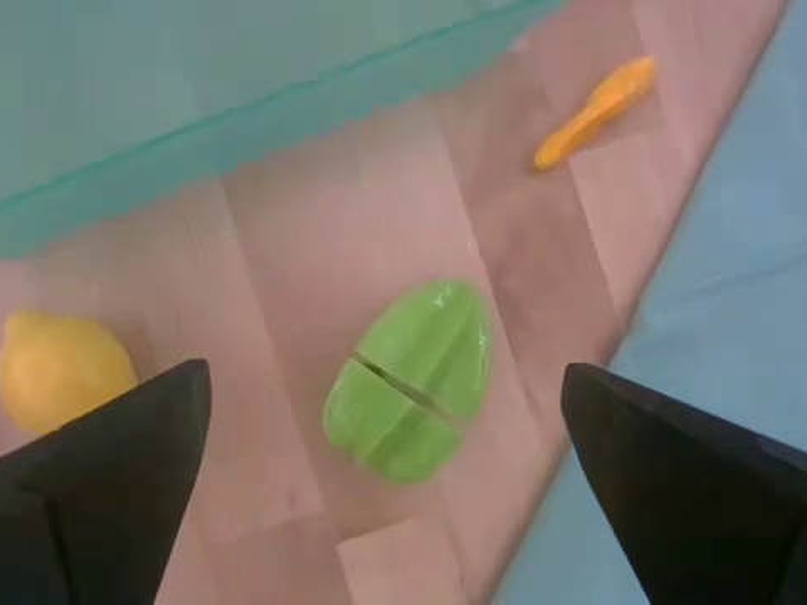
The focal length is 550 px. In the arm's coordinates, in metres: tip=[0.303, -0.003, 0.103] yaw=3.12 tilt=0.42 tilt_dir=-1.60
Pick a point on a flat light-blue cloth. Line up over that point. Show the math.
Flat light-blue cloth: pixel (765, 252)
Spot straight below the gripper: (371, 366)
Offset right in the image ≈ 0.168 m
Offset up in the image ≈ 0.047 m
Image right, in the arm's axes = (cos(yaw), sin(yaw)) = (cos(3.12), sin(3.12)) = (-1.000, 0.022)
Image up, in the arm's axes = (-sin(yaw), cos(yaw)) = (-0.022, -1.000)
Move = offset right * image right + offset up * image up = 0.168 * (-1.000, 0.022) + 0.047 * (-0.022, -1.000) = (-0.169, -0.043) m
Goal = tip + move = (0.303, -0.003) + (-0.169, -0.043) = (0.134, -0.046) m
Length of the move = sqrt((-0.169)^2 + (-0.043)^2) = 0.174 m
Lined up to begin with (within 0.02 m)? 0.174 >= 0.02, so no
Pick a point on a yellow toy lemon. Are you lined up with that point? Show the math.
Yellow toy lemon: pixel (63, 372)
Spot straight below the gripper: (371, 366)
Offset right in the image ≈ -0.102 m
Offset up in the image ≈ -0.002 m
Image right, in the arm's axes = (cos(yaw), sin(yaw)) = (cos(3.12), sin(3.12)) = (-1.000, 0.022)
Image up, in the arm's axes = (-sin(yaw), cos(yaw)) = (-0.022, -1.000)
Move = offset right * image right + offset up * image up = -0.102 * (-1.000, 0.022) + (-0.002) * (-0.022, -1.000) = (0.102, 0.000) m
Goal = tip + move = (0.303, -0.003) + (0.102, 0.000) = (0.405, -0.003) m
Length of the move = sqrt(0.102^2 + 0.000^2) = 0.102 m
Lined up (within 0.02 m)? 0.102 >= 0.02, so no
